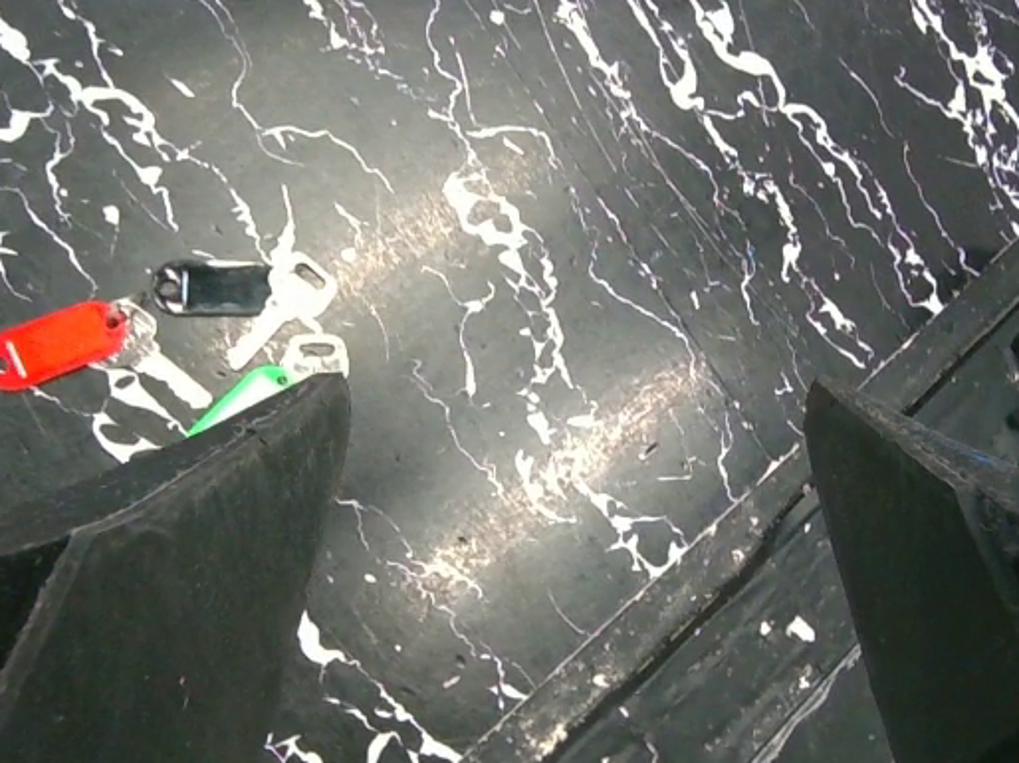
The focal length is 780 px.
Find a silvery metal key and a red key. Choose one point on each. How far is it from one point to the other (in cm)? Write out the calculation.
Silvery metal key: at (304, 290), depth ~ 32.2 cm
Red key: at (26, 355), depth ~ 28.2 cm
Difference across the image ~ 9.2 cm
Depth difference = 32.2 - 28.2 = 4.0 cm
Total distance = sqrt(difference across the image**2 + depth difference**2) = sqrt(9.2**2 + 4.0**2) = 10.0 cm
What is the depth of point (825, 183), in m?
0.422
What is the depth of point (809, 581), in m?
0.382
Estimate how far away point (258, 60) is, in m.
0.331
